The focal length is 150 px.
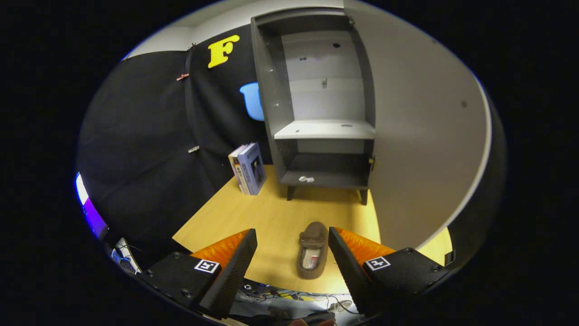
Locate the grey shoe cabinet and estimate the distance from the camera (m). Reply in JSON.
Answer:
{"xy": [316, 104], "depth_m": 0.626}

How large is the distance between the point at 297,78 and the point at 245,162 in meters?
0.51

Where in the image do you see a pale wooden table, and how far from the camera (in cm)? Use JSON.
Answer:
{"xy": [271, 217], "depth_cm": 55.1}

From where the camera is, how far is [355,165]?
0.59 meters

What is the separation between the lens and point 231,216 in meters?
0.58

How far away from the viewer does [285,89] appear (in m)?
0.56

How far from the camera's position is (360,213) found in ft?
1.61

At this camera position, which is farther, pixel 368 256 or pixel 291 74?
pixel 291 74

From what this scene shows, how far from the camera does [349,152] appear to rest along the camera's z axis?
706 mm

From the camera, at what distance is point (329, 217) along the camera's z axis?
50.9 centimetres

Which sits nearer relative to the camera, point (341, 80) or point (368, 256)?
point (368, 256)

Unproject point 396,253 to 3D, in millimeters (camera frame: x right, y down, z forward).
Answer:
(68, 64, 63)

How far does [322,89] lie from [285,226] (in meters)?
0.68

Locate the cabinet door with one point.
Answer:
(420, 127)

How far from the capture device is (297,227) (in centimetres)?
48.9

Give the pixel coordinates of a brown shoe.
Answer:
(313, 249)

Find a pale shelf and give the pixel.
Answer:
(325, 129)

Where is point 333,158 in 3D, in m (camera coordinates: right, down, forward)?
(0.191, -0.055, 0.674)

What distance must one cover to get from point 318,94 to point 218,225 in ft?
2.63

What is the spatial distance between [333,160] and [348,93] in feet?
1.21

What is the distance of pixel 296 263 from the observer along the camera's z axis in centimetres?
35.7

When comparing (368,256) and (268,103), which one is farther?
(268,103)
